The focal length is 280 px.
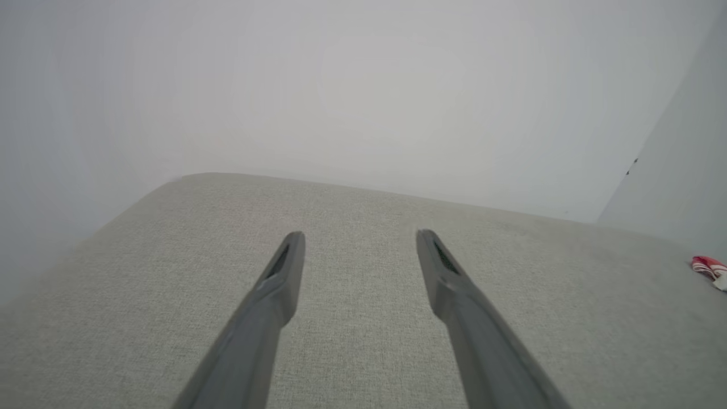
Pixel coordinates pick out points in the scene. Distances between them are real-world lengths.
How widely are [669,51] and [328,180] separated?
81.3cm

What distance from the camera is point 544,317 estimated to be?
285 mm

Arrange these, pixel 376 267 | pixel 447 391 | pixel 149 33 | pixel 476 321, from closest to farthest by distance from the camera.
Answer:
pixel 476 321 < pixel 447 391 < pixel 376 267 < pixel 149 33

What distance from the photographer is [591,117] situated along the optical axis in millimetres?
633

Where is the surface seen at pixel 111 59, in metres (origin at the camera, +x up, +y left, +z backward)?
(0.263, 0.491, -0.515)

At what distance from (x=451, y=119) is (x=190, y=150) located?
1.911 ft

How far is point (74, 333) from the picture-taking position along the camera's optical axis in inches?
8.15

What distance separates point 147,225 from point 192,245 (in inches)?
3.48

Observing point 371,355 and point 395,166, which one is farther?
point 395,166

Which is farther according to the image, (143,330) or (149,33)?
(149,33)

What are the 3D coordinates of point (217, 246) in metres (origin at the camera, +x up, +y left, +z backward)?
(-0.059, 0.168, -0.317)

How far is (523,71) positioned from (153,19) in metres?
0.730

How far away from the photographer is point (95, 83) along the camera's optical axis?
1.750ft

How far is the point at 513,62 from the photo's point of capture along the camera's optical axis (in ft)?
1.861

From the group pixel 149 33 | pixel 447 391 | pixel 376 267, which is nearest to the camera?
pixel 447 391

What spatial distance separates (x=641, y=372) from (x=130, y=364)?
0.441 metres

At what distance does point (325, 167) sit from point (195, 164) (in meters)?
0.295

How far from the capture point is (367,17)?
0.513 meters

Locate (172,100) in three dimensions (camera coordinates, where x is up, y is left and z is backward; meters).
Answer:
(0.193, 0.394, -0.561)

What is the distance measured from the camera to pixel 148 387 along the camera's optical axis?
18.3 centimetres

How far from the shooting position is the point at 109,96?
21.54 inches

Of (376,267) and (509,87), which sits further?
(509,87)

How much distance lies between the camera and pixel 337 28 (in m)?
0.519
